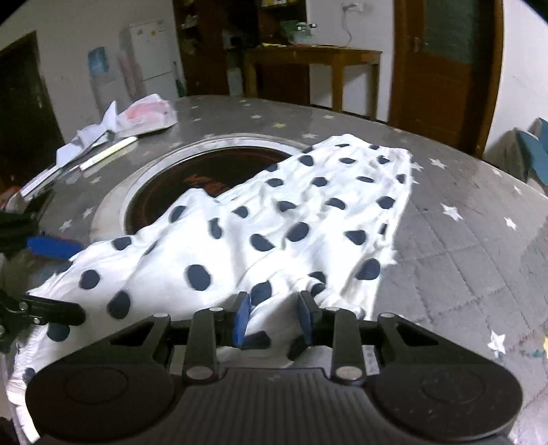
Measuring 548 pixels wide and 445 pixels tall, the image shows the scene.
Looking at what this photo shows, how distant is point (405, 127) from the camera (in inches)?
76.24

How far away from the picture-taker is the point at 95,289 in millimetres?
153

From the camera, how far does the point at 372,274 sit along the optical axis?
16.8cm

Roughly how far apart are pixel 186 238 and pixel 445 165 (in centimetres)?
36.5

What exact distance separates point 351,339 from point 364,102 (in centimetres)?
232.7

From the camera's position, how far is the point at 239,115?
1.664 ft

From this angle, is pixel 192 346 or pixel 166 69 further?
pixel 166 69

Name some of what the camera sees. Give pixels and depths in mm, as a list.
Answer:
- wooden desk (308, 58): 1247 mm
- grey star-patterned table (445, 239): 208 mm
- pen (109, 152): 433 mm

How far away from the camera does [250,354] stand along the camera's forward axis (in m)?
0.131

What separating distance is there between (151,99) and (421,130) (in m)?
2.225

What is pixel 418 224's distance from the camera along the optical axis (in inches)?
8.90

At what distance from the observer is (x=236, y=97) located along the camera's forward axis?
642mm

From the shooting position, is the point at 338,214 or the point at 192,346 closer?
the point at 192,346

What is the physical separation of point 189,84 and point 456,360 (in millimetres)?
4166

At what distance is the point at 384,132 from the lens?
1.304 ft

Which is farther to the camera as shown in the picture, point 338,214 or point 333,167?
point 333,167

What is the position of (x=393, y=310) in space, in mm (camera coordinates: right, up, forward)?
(87, -53, 163)

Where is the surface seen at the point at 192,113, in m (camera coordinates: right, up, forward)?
(-0.203, 0.313, 0.566)
